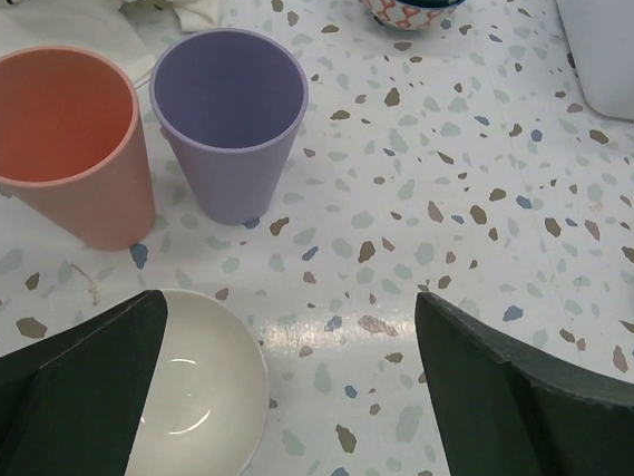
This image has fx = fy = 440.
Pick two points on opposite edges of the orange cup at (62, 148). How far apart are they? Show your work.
True size ≈ 8.5 cm
Edge pixels: (27, 203), (116, 68)
Size in pixels = √((116 - 27)² + (203 - 68)²) = 162 px
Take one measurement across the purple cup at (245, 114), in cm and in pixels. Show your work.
True size ≈ 8.3 cm
Edge pixels: (174, 151), (306, 84)
Size in pixels = √((306 - 174)² + (151 - 84)²) = 148 px
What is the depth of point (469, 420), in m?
0.10
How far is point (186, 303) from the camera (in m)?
0.27
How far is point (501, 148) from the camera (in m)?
0.41
